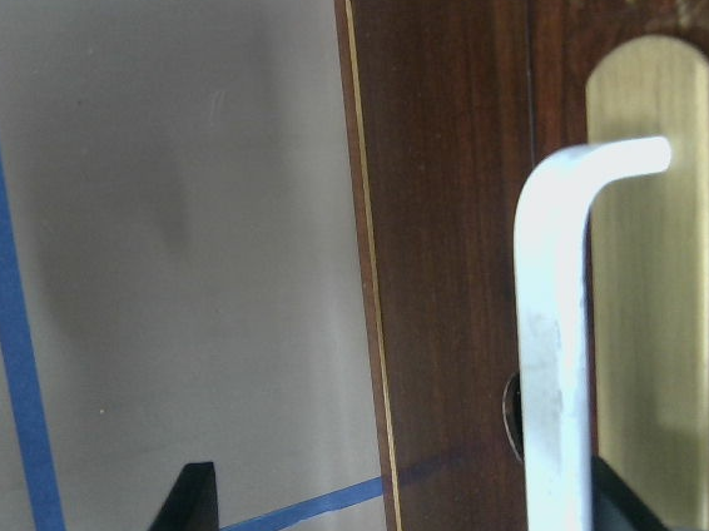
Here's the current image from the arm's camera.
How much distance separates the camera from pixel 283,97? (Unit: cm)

24.8 cm

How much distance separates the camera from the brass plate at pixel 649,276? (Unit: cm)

13.0 cm

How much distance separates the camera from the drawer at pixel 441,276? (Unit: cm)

21.5 cm

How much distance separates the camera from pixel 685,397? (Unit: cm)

12.7 cm

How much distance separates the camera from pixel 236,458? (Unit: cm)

25.6 cm

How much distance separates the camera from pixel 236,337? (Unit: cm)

25.0 cm

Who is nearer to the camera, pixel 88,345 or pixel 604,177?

Pixel 604,177

